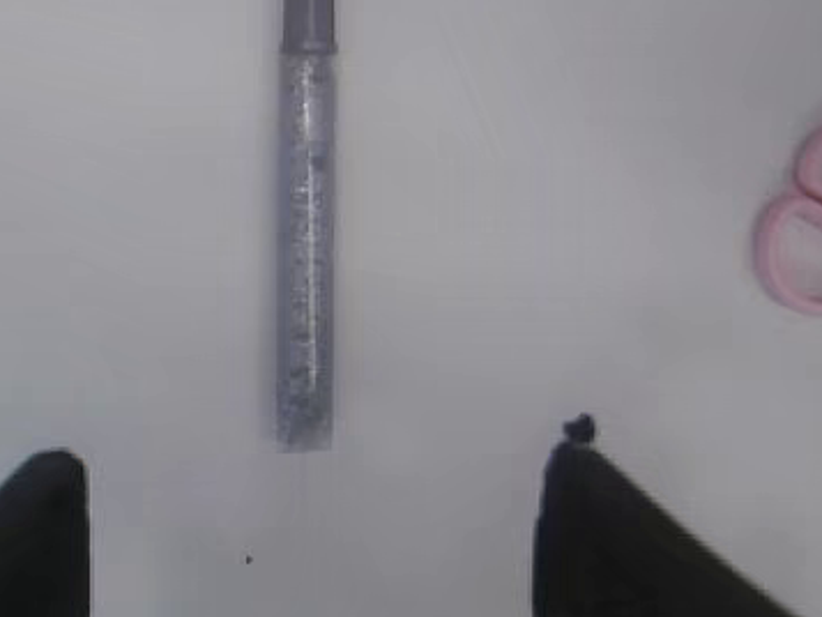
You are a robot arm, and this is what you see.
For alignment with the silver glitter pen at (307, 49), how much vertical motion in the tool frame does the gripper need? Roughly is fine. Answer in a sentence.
In the wrist view, the vertical jog that puts the tool tip in line with the silver glitter pen at (307, 49) is 2 centimetres up.
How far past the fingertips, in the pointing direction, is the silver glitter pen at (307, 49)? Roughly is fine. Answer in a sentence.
Looking down the gripper's axis, the fingertips are behind the silver glitter pen at (307, 49) by 17 centimetres.
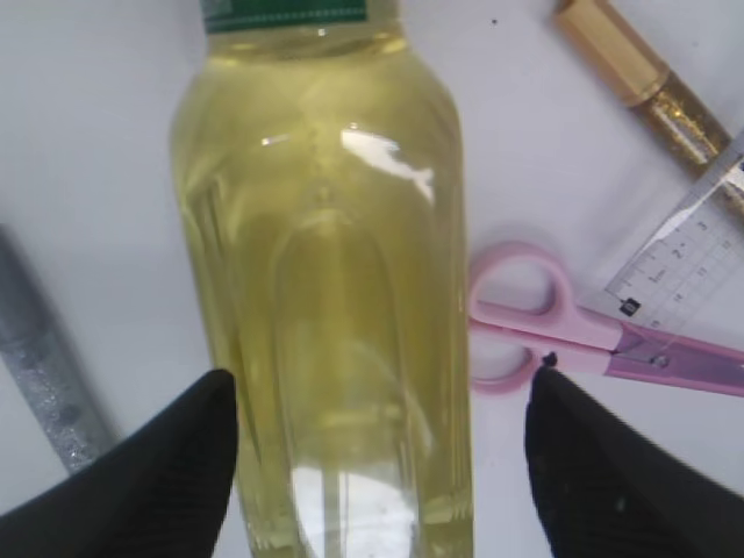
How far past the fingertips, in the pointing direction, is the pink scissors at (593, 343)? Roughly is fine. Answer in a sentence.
Looking down the gripper's axis, the fingertips are behind the pink scissors at (593, 343) by 6 centimetres.
